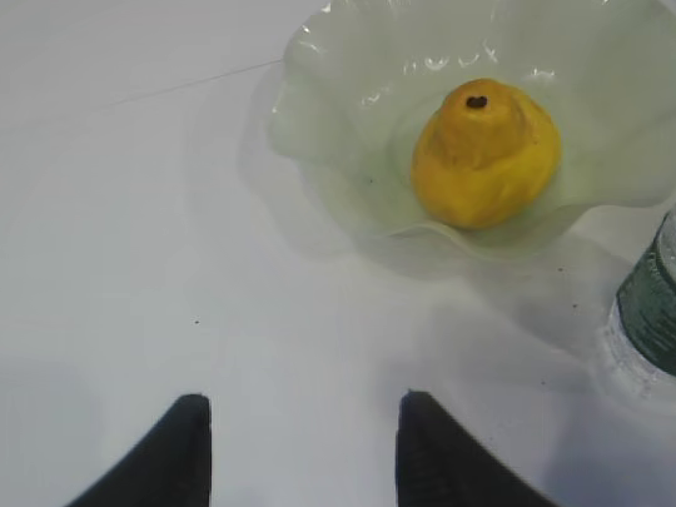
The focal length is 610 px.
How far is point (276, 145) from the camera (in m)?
0.330
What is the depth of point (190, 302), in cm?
35.1
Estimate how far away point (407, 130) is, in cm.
38.5
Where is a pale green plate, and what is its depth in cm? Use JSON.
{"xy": [372, 64], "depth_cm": 38.6}
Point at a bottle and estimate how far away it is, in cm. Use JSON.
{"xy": [645, 369], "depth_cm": 27.0}
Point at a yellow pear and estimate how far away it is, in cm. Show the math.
Location: (486, 157)
Opposite edges: (431, 120), (536, 196)
Apparent size = √((536 − 431)² + (196 − 120)²) = 130 px
Real size ≈ 6.7 cm
Distance = focal length × real size / apparent size = 610 × 6.7 / 130 = 31.4 cm
